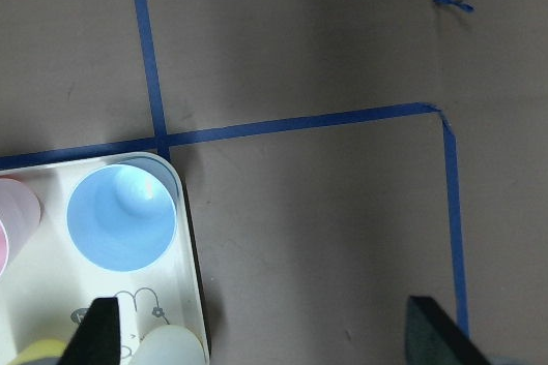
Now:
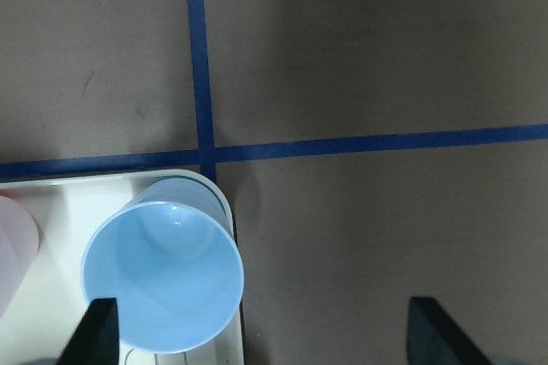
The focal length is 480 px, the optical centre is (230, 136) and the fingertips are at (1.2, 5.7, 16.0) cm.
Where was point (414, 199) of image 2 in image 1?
[320, 166]
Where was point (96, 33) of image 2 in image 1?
[74, 55]
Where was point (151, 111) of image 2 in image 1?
[118, 110]
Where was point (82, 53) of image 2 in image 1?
[65, 70]
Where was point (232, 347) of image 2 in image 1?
[191, 290]
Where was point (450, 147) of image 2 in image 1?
[343, 124]
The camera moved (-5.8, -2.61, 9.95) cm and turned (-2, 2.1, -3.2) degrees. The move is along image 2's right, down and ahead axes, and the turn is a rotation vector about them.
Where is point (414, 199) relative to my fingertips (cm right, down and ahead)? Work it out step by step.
Match in image 1: (320, 166)
Lens distortion: small
Corrected for the turn = (320, 166) rotated by (2, -2.1, 3.2) degrees = (300, 154)
Parallax in x = 300 - 414 = -114 px
Pixels from centre = 300 - 230 = 70 px
Depth = (focal length * move right - pixels from centre * move ahead) / parallax = (480 * (-5.8) - 70 * 9.95) / (-114) = (-2784 - 696.5) / (-114) = -3480.5 / (-114) = 30.5 cm
Right of the camera = (x - centre x) * depth / focal length = (414 - 230) * 30.5 / 480 = 11.7 cm
Down from the camera = (y - centre y) * depth / focal length = (199 - 136) * 30.5 / 480 = 4.0 cm
From the fingertips = (right, down, depth) - fingertips = (11.7, 4.0, 30.5) - (1.2, 5.7, 16.0) = (10.5, -1.7, 14.5) cm
If I closed now, would that point be between the fingertips? no
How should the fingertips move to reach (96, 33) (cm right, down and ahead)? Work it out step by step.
Match in image 1: (74, 55)
Lens distortion: small
Corrected for the turn = (74, 55) rotated by (2, -2.1, 3.2) degrees = (59, 27)
Parallax in x = 59 - 96 = -37 px
Pixels from centre = 59 - 230 = -171 px
Depth = (focal length * move right - pixels from centre * move ahead) / parallax = (480 * (-5.8) - (-171) * 9.95) / (-37) = (-2784 - (-1701.45)) / (-37) = -1082.55 / (-37) = 29.3 cm
Right of the camera = (x - centre x) * depth / focal length = (96 - 230) * 29.3 / 480 = -8.2 cm
Down from the camera = (y - centre y) * depth / focal length = (33 - 136) * 29.3 / 480 = -6.3 cm
From the fingertips = (right, down, depth) - fingertips = (-8.2, -6.3, 29.3) - (1.2, 5.7, 16.0) = (-9.4, -12.0, 13.3) cm
If I closed now, would that point be between the fingertips? no
